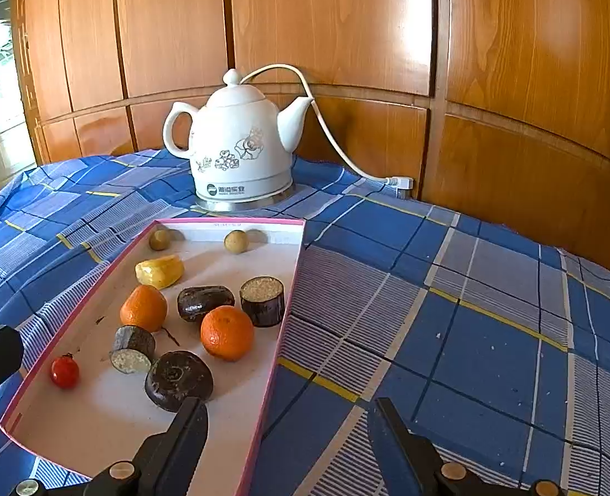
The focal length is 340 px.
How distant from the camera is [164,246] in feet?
1.259

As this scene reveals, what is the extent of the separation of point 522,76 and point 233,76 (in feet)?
1.340

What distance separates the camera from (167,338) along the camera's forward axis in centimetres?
26.1

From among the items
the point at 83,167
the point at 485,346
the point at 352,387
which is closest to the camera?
the point at 352,387

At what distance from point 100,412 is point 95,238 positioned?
28.2 cm

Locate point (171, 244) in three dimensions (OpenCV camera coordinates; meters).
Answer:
(-0.163, -0.008, 0.398)

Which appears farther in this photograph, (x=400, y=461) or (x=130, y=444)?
(x=130, y=444)

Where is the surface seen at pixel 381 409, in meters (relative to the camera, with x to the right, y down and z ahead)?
(0.026, 0.052, 0.100)

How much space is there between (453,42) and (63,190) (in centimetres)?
85.3

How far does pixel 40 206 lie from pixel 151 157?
303 mm

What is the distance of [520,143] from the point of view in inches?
16.52

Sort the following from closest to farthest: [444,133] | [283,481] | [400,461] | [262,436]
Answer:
[400,461] → [283,481] → [262,436] → [444,133]

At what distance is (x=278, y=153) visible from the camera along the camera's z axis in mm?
466

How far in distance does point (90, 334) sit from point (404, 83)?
532 millimetres

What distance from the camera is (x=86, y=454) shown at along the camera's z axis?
0.541ft

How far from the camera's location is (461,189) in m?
0.507

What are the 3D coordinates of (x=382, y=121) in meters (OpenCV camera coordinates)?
(0.126, -0.211, 0.525)

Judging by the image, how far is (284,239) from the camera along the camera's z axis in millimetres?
384

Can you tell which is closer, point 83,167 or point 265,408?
point 265,408

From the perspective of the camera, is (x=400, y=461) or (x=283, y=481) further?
(x=283, y=481)

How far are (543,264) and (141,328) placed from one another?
1.562 ft

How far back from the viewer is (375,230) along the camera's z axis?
42.6 centimetres

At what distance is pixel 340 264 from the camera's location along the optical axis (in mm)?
361
